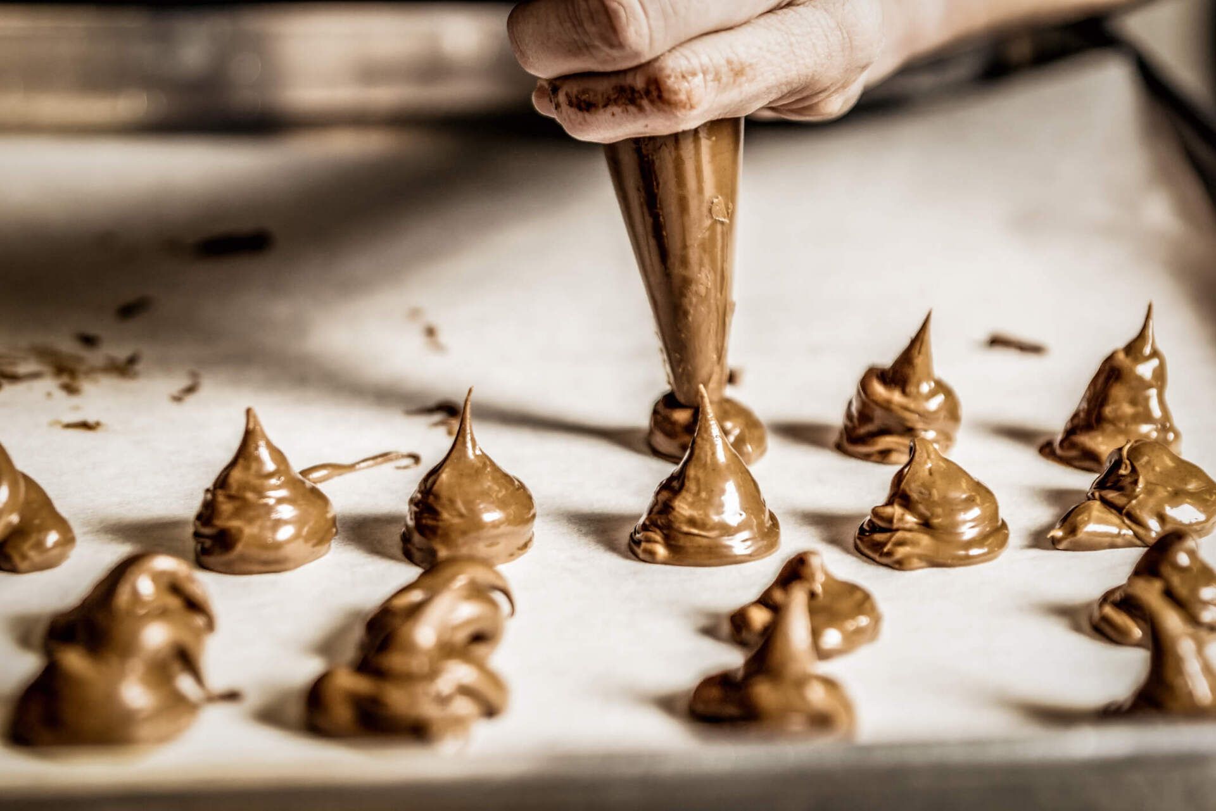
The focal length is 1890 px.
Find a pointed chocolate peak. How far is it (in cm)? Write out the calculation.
Position in the image: (786, 642)
Edges: (772, 675), (805, 589)
Size in pixels = sqrt((805 - 772)^2 + (675 - 589)^2) = 92 px
Physical size ≈ 1.9 cm
Depth = focal length * physical size / size in pixels = 1890 * 1.9 / 92 = 39.0 cm
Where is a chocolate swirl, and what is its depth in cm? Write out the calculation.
Position in the image: (123, 661)
Edges: (43, 744), (196, 581)
Size in pixels = sqrt((196 - 43)^2 + (744 - 581)^2) = 224 px
Physical size ≈ 4.5 cm
Depth = focal length * physical size / size in pixels = 1890 * 4.5 / 224 = 38.0 cm
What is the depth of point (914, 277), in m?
0.64
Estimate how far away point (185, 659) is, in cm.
38.3
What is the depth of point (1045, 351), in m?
0.57
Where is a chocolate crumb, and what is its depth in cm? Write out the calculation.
Position in the image: (232, 244)
Edges: (190, 249), (273, 237)
Size in pixels = sqrt((273 - 190)^2 + (249 - 237)^2) = 84 px
Physical size ≈ 3.0 cm
Depth = focal length * physical size / size in pixels = 1890 * 3.0 / 84 = 67.5 cm
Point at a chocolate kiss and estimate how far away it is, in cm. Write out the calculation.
Position in the image: (468, 507)
Edges: (457, 556), (472, 389)
Size in pixels = sqrt((472 - 457)^2 + (556 - 389)^2) = 168 px
Physical size ≈ 3.9 cm
Depth = focal length * physical size / size in pixels = 1890 * 3.9 / 168 = 43.9 cm
